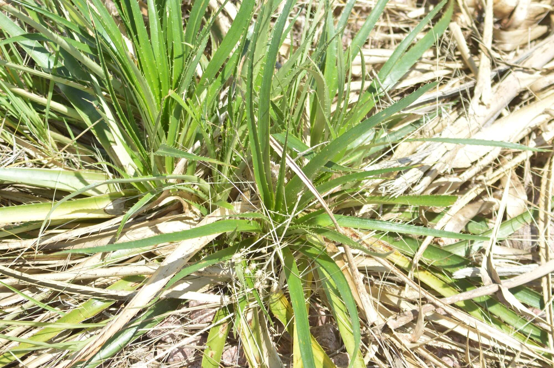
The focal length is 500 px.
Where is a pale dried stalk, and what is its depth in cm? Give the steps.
Location: (447, 307)
Opposite edges: (344, 229), (537, 355)
Apparent size = √((537 - 344)² + (355 - 229)²) = 230 px
True size ≈ 28.0 cm
Distance from the camera = focal length × true size / apparent size = 500 × 28.0 / 230 = 60.9 cm
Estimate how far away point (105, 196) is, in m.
0.60
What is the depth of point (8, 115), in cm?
64.2
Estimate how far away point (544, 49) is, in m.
0.82
